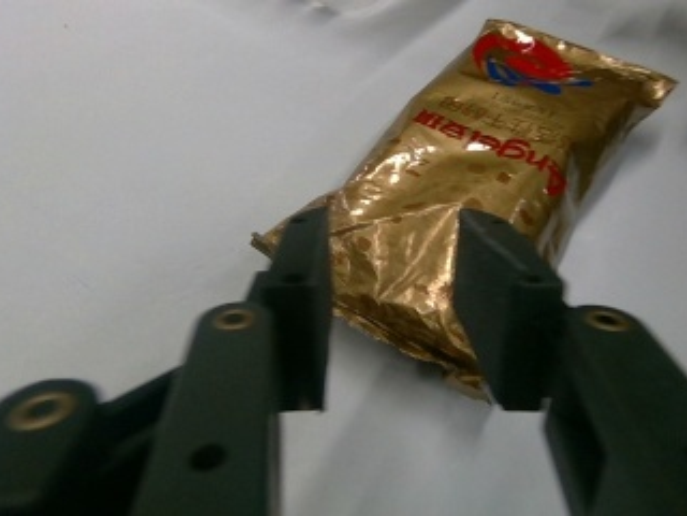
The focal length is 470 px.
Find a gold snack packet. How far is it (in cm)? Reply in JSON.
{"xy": [501, 140], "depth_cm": 17.3}
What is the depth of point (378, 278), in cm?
14.6
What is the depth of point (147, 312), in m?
0.162
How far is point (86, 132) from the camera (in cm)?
21.6
